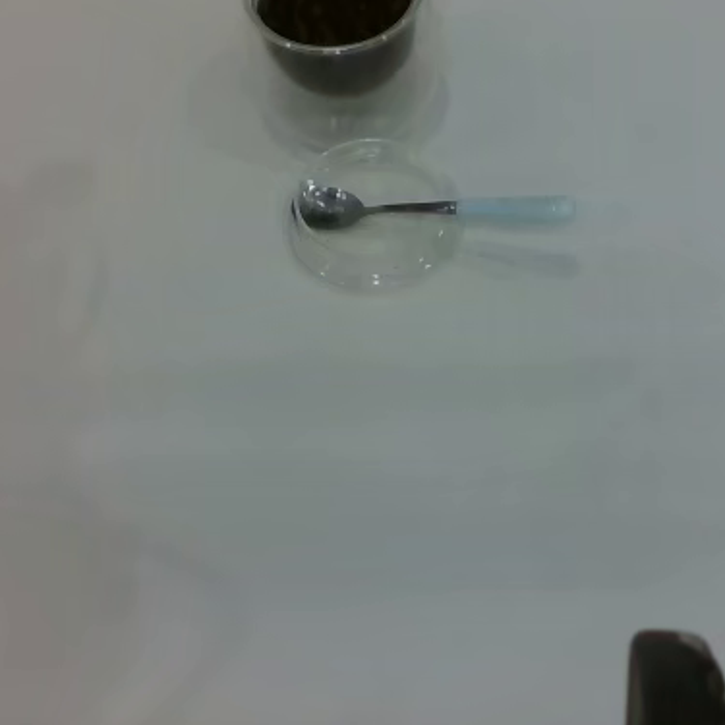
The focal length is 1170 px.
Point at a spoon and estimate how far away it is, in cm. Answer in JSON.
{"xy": [329, 207], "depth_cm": 59.4}
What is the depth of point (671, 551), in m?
0.495
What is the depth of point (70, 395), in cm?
54.6
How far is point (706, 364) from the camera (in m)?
0.539
